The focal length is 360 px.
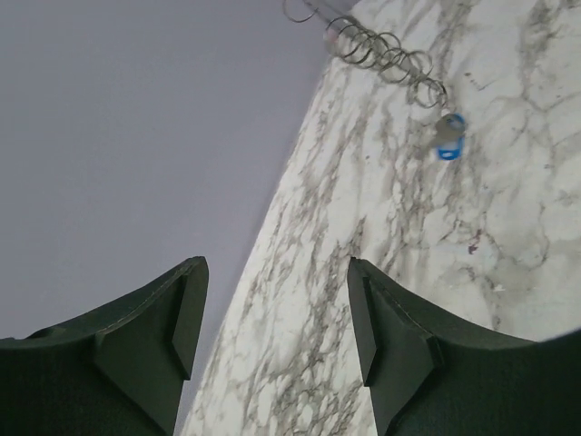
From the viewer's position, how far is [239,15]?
75.0 centimetres

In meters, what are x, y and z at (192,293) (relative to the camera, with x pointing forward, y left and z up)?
(0.127, 0.036, -0.025)

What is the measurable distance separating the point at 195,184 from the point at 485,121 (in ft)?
1.721

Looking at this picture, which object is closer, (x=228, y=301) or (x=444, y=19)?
(x=444, y=19)

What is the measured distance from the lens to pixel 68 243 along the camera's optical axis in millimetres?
608

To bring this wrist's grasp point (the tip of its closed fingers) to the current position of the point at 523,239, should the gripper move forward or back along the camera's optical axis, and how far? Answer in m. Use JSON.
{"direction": "forward", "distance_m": 0.142}

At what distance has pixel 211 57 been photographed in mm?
724

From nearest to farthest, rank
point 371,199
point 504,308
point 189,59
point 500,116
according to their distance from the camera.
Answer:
point 504,308 < point 500,116 < point 371,199 < point 189,59

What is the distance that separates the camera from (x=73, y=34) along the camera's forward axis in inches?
23.80

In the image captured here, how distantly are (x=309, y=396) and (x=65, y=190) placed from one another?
519 millimetres

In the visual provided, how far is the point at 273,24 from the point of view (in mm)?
790

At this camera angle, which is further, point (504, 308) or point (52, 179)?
point (52, 179)

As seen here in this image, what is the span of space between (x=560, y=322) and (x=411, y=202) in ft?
0.660

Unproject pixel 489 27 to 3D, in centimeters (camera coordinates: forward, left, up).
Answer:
(42.6, -23.7, 23.6)

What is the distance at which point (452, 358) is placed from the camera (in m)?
0.055

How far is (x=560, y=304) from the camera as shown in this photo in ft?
0.824

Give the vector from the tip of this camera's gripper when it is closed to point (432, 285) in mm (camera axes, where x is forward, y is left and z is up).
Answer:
(198, -143, -43)

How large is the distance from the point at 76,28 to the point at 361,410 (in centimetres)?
73.0

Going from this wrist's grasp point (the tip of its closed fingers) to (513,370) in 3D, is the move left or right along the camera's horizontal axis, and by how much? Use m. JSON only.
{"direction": "right", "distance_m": 0.035}

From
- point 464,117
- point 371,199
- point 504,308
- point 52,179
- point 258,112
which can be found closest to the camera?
point 504,308

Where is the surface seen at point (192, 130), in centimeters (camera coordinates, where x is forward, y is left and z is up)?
(70.8, 20.1, 18.4)

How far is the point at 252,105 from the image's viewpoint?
0.769 metres

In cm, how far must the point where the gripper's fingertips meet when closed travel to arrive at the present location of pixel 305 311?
37.2

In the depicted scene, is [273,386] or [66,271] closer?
[273,386]

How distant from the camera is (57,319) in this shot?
1.974 feet

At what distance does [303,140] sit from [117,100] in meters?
0.366

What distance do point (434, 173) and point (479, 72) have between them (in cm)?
13.1
